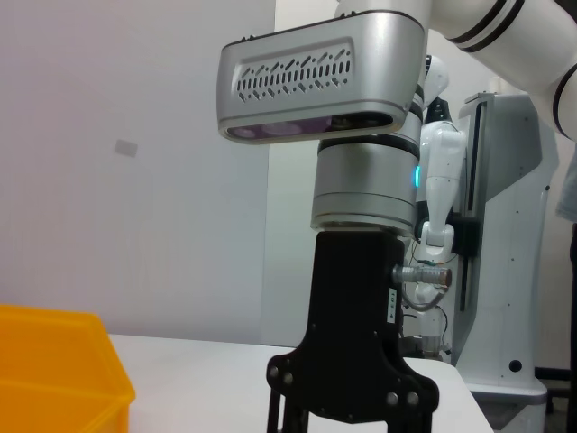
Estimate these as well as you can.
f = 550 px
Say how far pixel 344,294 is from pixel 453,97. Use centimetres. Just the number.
257.2
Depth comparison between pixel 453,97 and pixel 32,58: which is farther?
pixel 453,97
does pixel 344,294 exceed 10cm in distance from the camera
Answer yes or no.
Yes.
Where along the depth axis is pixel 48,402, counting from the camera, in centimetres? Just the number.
43.4
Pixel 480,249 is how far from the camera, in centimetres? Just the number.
191.3
